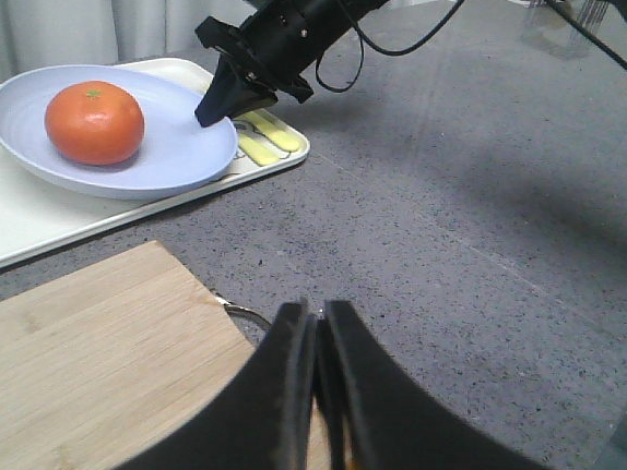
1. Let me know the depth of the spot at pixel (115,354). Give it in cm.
around 31.0 cm
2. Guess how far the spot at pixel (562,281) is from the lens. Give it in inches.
around 17.2 in
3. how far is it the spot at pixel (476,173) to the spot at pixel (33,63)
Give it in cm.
around 52.0 cm
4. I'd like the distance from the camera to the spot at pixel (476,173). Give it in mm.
around 558 mm
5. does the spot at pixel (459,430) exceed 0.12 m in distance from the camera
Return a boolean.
false
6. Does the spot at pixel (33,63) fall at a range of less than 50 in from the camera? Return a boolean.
true
